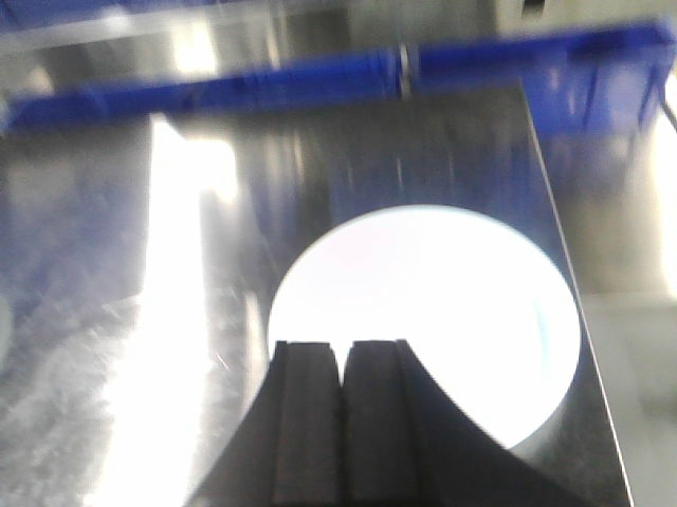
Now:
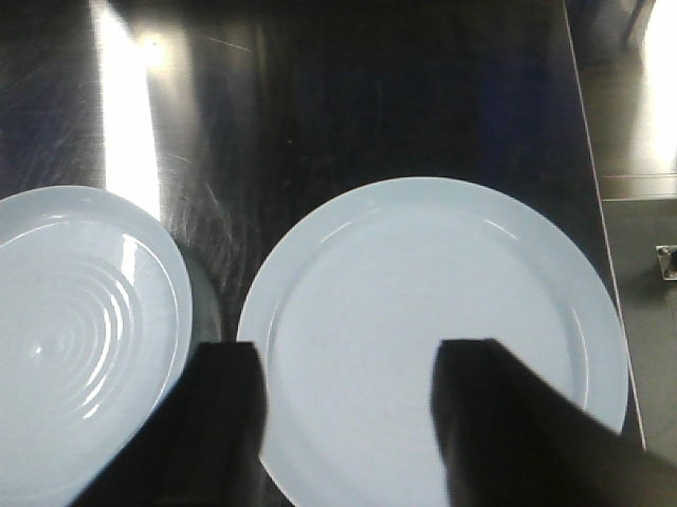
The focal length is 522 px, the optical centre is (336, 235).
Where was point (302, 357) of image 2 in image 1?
[320, 335]
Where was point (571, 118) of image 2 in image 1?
[535, 174]
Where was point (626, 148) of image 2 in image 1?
[636, 261]
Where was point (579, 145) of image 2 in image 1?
[541, 190]
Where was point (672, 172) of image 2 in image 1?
out of view
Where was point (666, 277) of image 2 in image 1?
out of view
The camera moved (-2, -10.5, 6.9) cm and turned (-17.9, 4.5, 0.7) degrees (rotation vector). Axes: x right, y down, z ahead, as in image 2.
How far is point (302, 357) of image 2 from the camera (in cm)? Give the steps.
In image 1: (320, 335)
Lens distortion: small
With the camera's turn undone = (320, 335) rotated by (17.9, -4.5, -0.7) degrees = (279, 171)
Disparity in y = 171 − 357 = -186 px
Pixels from centre = 171 − 235 = -64 px
Depth = (focal length × move down − pixels from centre × move ahead) ÷ disparity = (522 × (-10.5) − (-64) × 6.9) ÷ (-186) = (-5481 − (-441.6)) ÷ (-186) = -5039.4 ÷ (-186) = 27.1 cm
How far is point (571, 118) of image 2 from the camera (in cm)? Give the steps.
In image 1: (535, 174)
Lens distortion: small
With the camera's turn undone = (535, 174) rotated by (17.9, -4.5, -0.7) degrees = (503, -2)
Disparity in y = -2 − 118 = -120 px
Pixels from centre = -2 − 235 = -237 px
Depth = (focal length × move down − pixels from centre × move ahead) ÷ disparity = (522 × (-10.5) − (-237) × 6.9) ÷ (-120) = (-5481 − (-1635.3)) ÷ (-120) = -3845.7 ÷ (-120) = 32.0 cm
